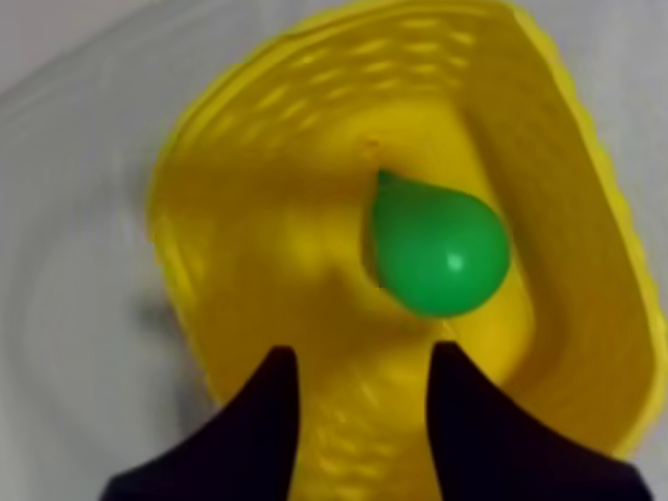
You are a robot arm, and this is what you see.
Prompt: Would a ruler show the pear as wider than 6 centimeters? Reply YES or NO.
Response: YES

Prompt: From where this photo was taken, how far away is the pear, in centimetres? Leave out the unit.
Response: 24.7

